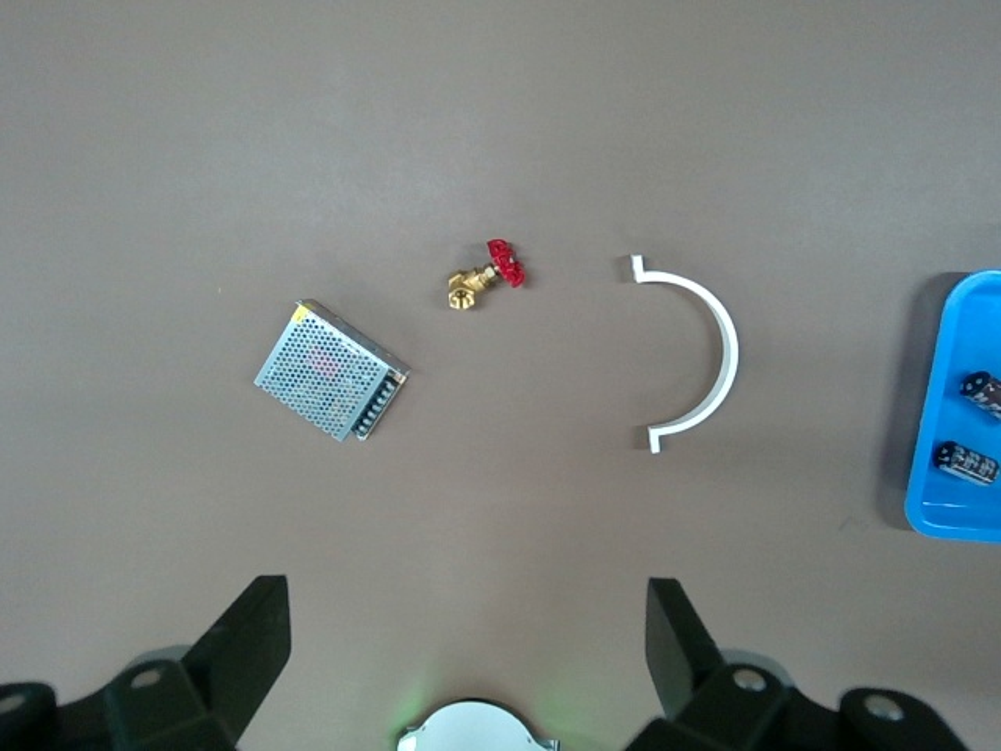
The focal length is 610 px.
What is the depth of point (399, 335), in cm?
63.5
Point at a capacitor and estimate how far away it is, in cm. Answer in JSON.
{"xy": [957, 460], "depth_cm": 58.8}
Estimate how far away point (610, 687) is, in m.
0.701
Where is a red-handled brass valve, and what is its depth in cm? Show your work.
Pixel: (463, 282)
Endpoints: (449, 287), (515, 258)
Size in pixels = √((515 − 449)² + (287 − 258)²) = 72 px
Actual size ≈ 7.1 cm
Distance = focal length × actual size / size in pixels = 610 × 7.1 / 72 = 60.2 cm
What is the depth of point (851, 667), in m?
0.671
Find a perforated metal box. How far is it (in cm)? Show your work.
Pixel: (324, 371)
Endpoints: (279, 339), (384, 409)
Size in pixels = √((384 − 279)² + (409 − 339)²) = 126 px
Actual size ≈ 12.6 cm
Distance = focal length × actual size / size in pixels = 610 × 12.6 / 126 = 61.0 cm
